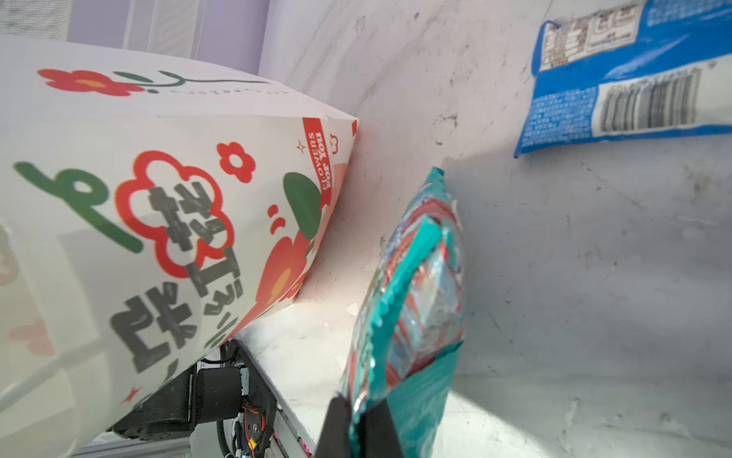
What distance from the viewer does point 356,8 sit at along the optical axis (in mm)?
355

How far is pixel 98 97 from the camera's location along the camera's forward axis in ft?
0.45

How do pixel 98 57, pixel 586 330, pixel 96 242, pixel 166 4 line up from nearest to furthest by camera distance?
pixel 96 242, pixel 586 330, pixel 98 57, pixel 166 4

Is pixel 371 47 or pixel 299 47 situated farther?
pixel 299 47

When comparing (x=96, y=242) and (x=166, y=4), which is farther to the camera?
(x=166, y=4)

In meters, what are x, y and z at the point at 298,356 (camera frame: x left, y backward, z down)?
(0.074, -0.347, 0.129)

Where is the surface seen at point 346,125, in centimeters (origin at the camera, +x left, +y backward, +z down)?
(1.9, -28.6, -8.6)

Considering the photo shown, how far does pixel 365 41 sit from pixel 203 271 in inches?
11.24

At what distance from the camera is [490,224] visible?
0.607 ft

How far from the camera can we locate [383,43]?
30.1 cm

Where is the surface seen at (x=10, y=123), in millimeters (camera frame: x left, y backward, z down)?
(118, -102, -33)

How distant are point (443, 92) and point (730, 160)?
15.2 centimetres

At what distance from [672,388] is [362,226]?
21.1 cm

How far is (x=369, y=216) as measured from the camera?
282mm

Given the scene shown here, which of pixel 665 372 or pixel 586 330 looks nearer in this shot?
pixel 665 372

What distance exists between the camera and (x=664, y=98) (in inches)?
4.71

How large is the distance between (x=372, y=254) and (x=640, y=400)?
179mm

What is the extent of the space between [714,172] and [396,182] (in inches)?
6.82

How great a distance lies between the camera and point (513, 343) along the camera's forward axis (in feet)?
0.54

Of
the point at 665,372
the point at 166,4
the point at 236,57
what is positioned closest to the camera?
the point at 665,372

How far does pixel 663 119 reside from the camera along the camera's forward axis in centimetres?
12.1

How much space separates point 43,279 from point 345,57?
0.34 meters

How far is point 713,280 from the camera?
0.11m
